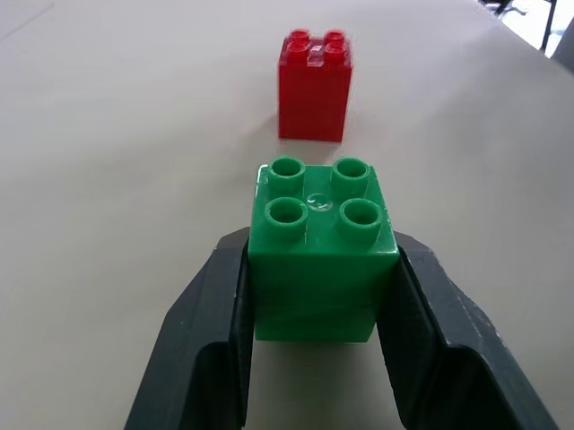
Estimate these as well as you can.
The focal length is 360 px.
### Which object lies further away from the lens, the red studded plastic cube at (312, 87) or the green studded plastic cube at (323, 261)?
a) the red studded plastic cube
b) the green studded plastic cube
a) the red studded plastic cube

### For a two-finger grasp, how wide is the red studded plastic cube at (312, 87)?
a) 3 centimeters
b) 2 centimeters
a) 3 centimeters

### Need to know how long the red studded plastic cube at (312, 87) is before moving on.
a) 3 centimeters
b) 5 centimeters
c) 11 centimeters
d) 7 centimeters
b) 5 centimeters

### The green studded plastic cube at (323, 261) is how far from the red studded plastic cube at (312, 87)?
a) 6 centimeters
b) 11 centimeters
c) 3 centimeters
b) 11 centimeters

